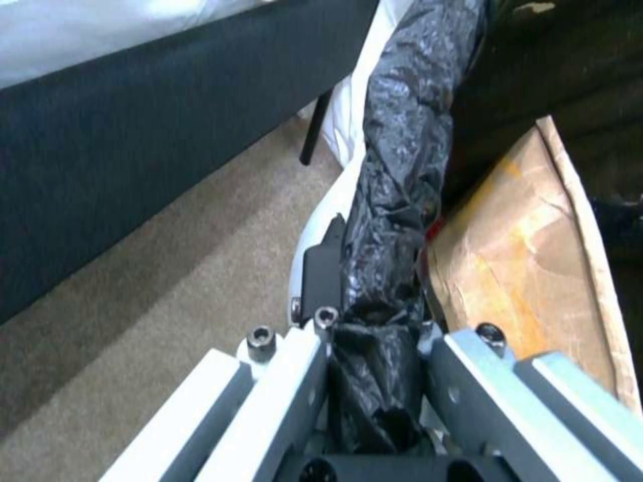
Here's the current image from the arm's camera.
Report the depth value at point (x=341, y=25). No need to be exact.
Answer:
Point (x=341, y=25) sits 19 inches from the camera.
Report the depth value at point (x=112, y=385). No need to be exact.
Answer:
Point (x=112, y=385) sits 18 inches from the camera.
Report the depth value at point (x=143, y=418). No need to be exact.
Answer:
Point (x=143, y=418) sits 18 inches from the camera.
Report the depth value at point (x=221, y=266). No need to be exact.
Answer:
Point (x=221, y=266) sits 23 inches from the camera.
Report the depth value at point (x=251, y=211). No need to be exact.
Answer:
Point (x=251, y=211) sits 26 inches from the camera.
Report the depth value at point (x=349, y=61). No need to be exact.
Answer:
Point (x=349, y=61) sits 23 inches from the camera.
